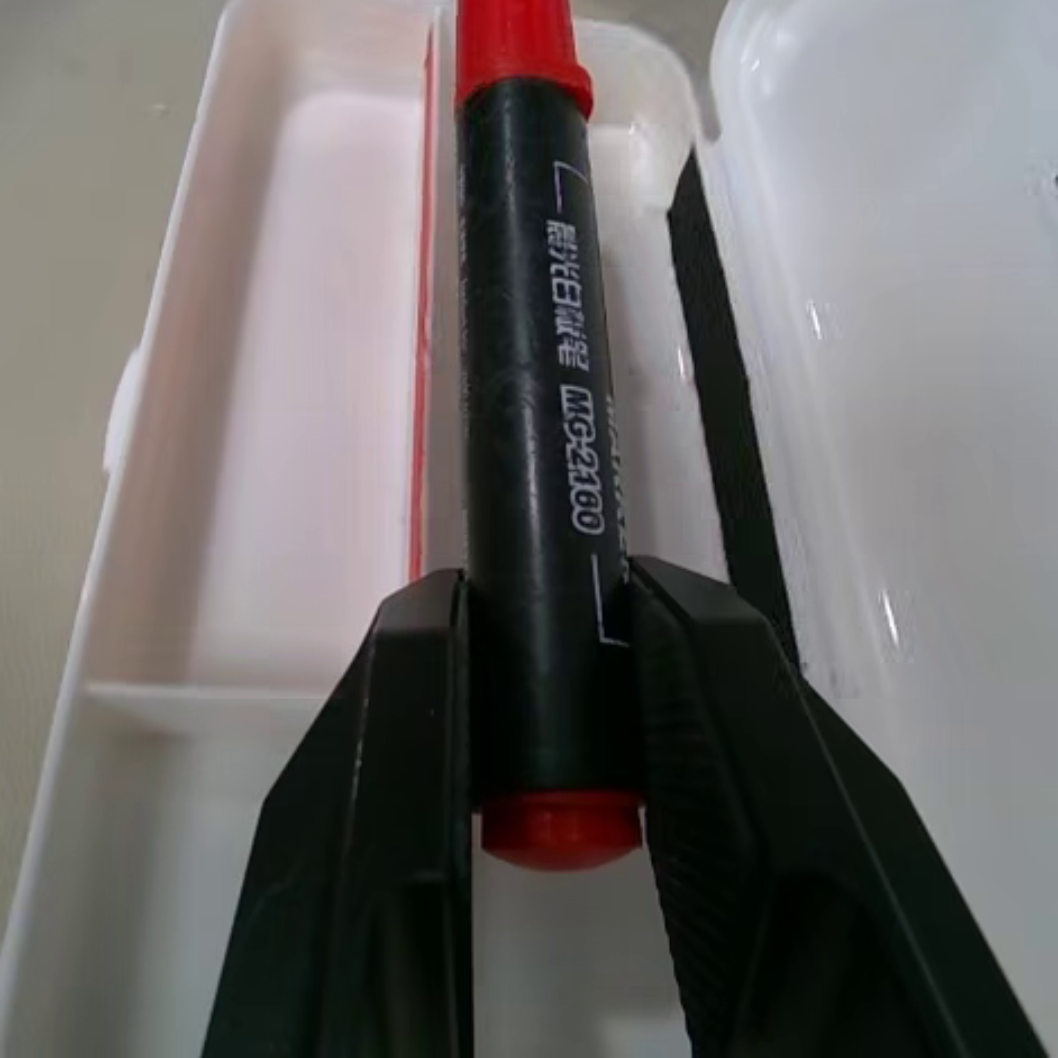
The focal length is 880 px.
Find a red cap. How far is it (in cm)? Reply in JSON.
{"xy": [513, 30], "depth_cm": 12.3}
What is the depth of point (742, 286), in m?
0.143
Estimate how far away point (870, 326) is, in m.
0.122
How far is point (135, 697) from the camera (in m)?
0.111
